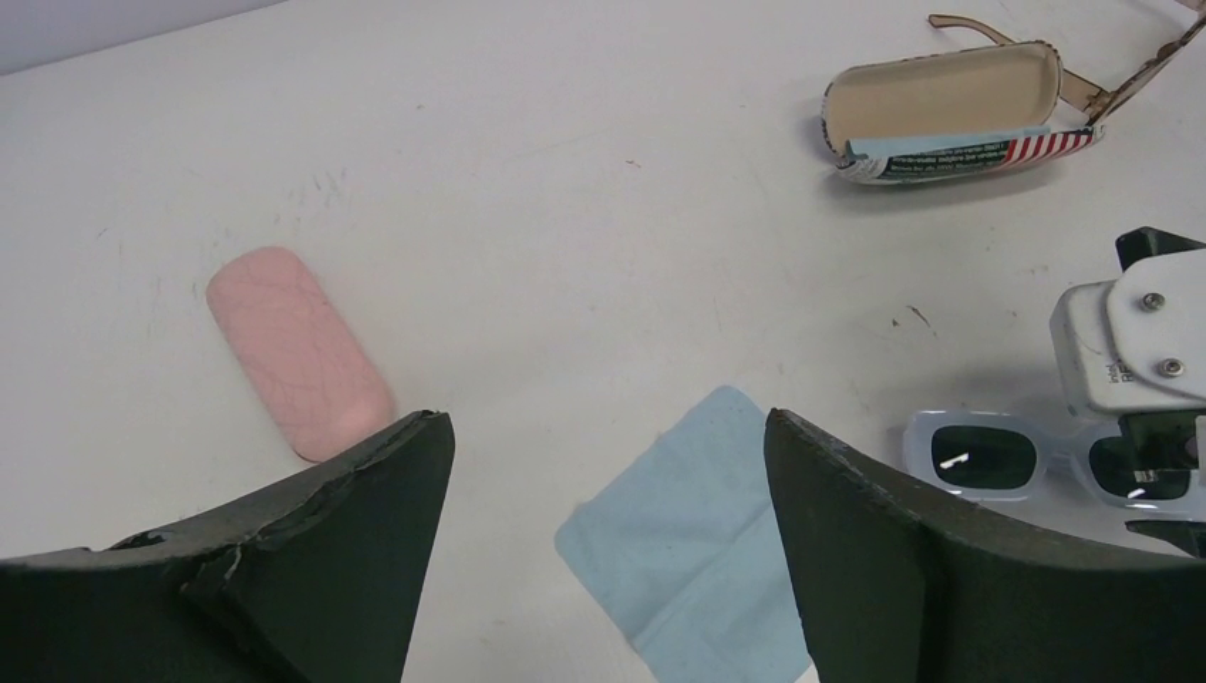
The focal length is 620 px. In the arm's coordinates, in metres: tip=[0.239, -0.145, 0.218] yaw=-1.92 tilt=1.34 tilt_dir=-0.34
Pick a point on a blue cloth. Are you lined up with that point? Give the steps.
Blue cloth: at (667, 547)
Spot straight below the gripper: (626, 549)
Gap right in the picture ≈ 0.022 m
Gap up in the picture ≈ 0.002 m
Picture right, in the arm's axes = (cos(yaw), sin(yaw)) = (cos(-1.92), sin(-1.92)) = (-0.342, -0.940)
Picture up, in the arm's axes = (-sin(yaw), cos(yaw)) = (0.940, -0.342)
Move = gap right × picture right + gap up × picture up = 0.022 × (-0.342, -0.940) + 0.002 × (0.940, -0.342) = (-0.006, -0.021) m
New position = tip + move = (0.239, -0.145) + (-0.006, -0.021) = (0.233, -0.166) m
Distance to move = √((-0.006)² + (-0.021)²) = 0.022 m
Lined up (within 0.02 m)? 0.022 ≥ 0.02, so no
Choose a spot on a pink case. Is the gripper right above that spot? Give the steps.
Pink case: at (307, 366)
Spot straight below the gripper: (626, 549)
Gap right in the picture ≈ -0.181 m
Gap up in the picture ≈ 0.096 m
Picture right, in the arm's axes = (cos(yaw), sin(yaw)) = (cos(-1.92), sin(-1.92)) = (-0.342, -0.940)
Picture up, in the arm's axes = (-sin(yaw), cos(yaw)) = (0.940, -0.342)
Move = gap right × picture right + gap up × picture up = -0.181 × (-0.342, -0.940) + 0.096 × (0.940, -0.342) = (0.152, 0.137) m
New position = tip + move = (0.239, -0.145) + (0.152, 0.137) = (0.391, -0.008) m
Distance to move = √(0.152² + 0.137²) = 0.205 m
Lined up (within 0.02 m)? 0.205 ≥ 0.02, so no
